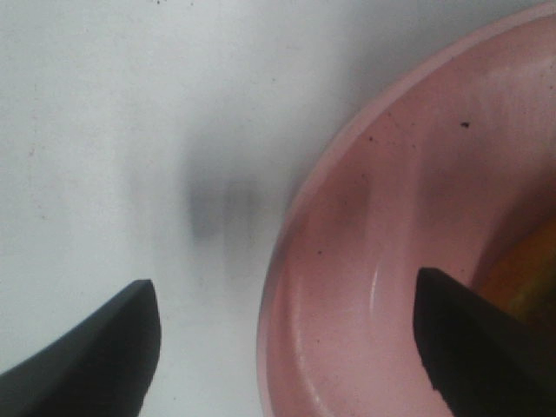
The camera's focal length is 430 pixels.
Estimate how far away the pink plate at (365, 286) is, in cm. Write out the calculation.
Actual size ≈ 7.2 cm
Opposite edges: (319, 164), (500, 257)
Size in the image = sqrt((500 - 319)^2 + (257 - 164)^2) = 203 px
Distance = focal length * actual size / size in the image = 430 * 7.2 / 203 = 15.3 cm
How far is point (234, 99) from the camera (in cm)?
13.4
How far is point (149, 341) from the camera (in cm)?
12.5
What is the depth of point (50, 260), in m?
0.143
